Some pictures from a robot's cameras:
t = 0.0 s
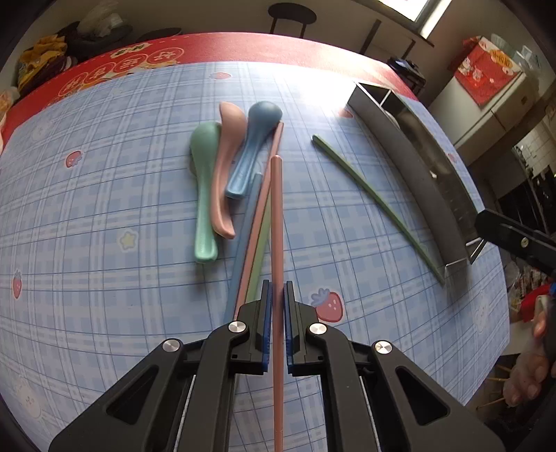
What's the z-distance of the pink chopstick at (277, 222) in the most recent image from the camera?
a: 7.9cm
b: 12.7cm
b: 12.7cm
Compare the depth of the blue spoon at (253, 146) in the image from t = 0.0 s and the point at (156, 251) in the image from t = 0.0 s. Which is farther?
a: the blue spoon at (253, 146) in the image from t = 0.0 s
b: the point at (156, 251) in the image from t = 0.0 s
a: the blue spoon at (253, 146) in the image from t = 0.0 s
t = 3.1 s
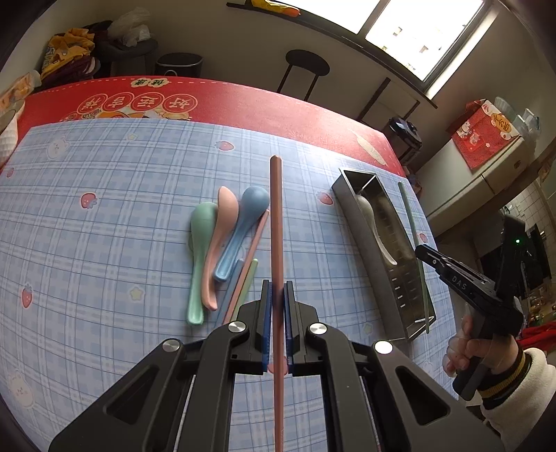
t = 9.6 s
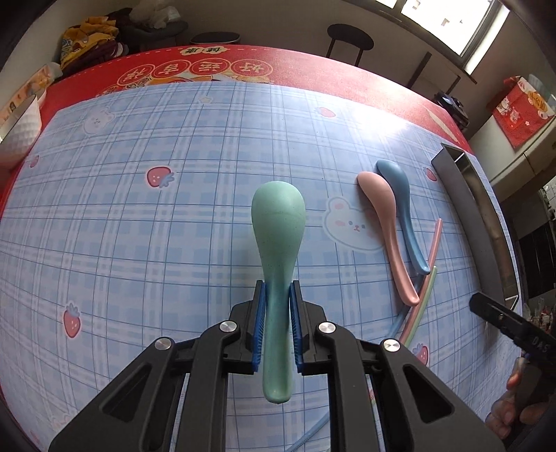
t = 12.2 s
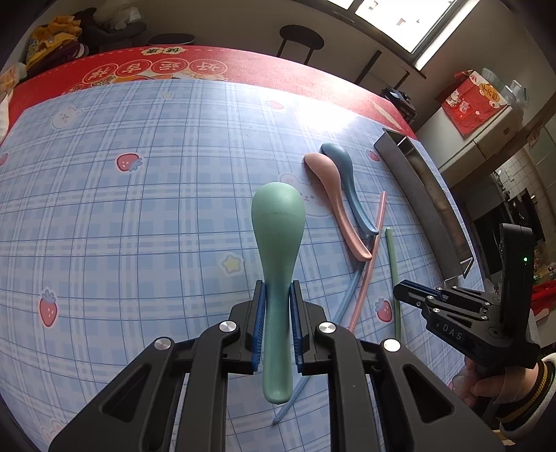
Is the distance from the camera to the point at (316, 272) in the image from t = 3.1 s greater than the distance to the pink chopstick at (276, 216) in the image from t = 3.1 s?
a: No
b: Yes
b: Yes
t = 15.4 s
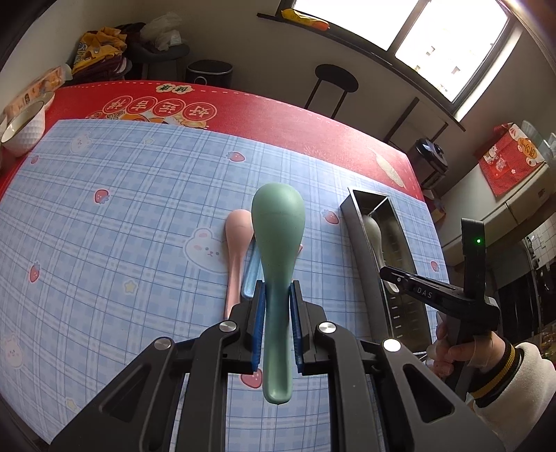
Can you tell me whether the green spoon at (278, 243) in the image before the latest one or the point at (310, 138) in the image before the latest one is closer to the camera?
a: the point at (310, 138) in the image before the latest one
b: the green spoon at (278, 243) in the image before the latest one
b: the green spoon at (278, 243) in the image before the latest one
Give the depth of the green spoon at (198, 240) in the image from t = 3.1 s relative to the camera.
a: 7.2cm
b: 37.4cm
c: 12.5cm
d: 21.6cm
d: 21.6cm
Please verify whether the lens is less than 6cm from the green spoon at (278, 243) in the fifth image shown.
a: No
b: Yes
a: No
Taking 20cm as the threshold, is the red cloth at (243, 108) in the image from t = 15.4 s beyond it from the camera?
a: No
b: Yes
b: Yes
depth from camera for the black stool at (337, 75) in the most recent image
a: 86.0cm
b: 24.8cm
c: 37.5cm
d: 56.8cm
a: 86.0cm
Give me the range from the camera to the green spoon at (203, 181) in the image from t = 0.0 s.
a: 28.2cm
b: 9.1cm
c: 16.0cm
c: 16.0cm
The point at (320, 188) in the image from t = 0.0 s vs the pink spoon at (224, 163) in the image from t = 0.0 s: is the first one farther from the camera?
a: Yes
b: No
a: Yes
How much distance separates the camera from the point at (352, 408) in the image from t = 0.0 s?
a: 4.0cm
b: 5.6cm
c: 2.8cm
a: 4.0cm
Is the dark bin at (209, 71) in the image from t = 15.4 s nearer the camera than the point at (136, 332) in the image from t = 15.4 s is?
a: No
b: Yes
a: No
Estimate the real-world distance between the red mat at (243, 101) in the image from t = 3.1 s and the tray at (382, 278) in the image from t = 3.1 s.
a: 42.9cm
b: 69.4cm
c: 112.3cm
a: 42.9cm
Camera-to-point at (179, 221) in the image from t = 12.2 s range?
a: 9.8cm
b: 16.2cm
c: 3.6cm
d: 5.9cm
b: 16.2cm
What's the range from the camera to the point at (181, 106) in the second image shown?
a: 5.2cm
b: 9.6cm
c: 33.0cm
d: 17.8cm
c: 33.0cm
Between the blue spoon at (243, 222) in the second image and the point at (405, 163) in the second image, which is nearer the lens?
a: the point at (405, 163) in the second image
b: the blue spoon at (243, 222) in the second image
b: the blue spoon at (243, 222) in the second image
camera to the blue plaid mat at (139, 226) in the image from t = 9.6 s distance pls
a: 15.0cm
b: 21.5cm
a: 15.0cm
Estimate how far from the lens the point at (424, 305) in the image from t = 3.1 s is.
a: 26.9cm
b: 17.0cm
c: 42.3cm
a: 26.9cm
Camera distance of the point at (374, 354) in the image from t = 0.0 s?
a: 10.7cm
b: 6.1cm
b: 6.1cm
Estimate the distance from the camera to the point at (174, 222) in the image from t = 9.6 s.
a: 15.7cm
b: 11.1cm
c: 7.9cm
a: 15.7cm
